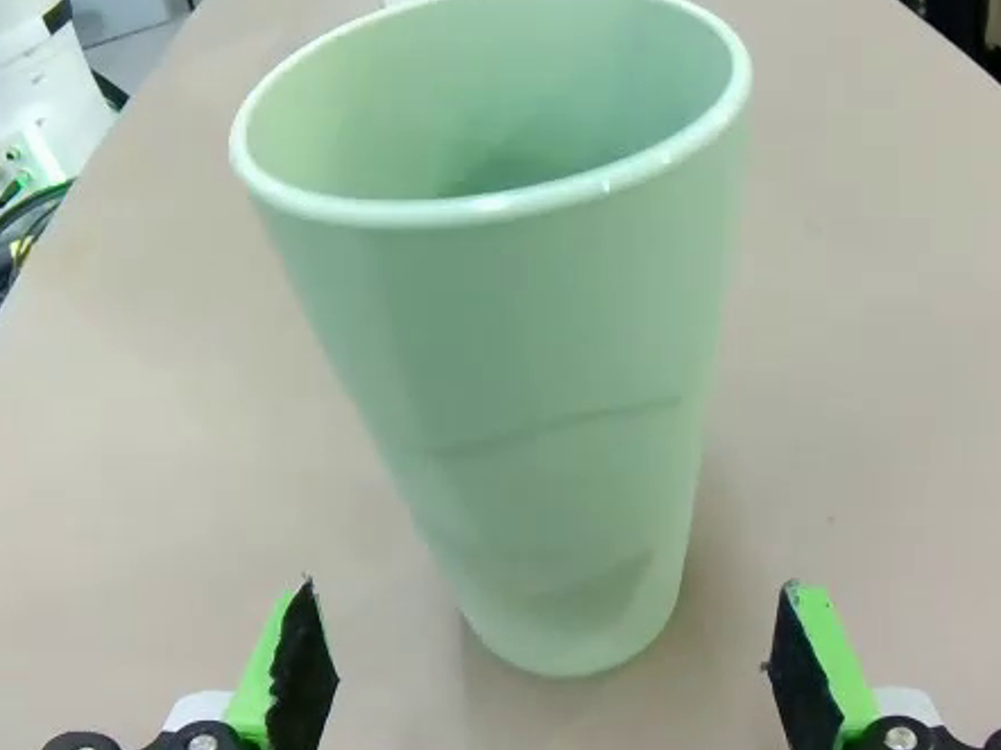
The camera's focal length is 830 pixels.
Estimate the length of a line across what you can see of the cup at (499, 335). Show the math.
Physical span ≈ 7.1 cm
Opposite edges: (356, 406), (732, 221)
Apparent span = sqrt((732 - 356)^2 + (406 - 221)^2) = 419 px
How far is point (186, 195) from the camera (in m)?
0.437
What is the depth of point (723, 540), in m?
0.246
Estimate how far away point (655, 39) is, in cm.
15.0
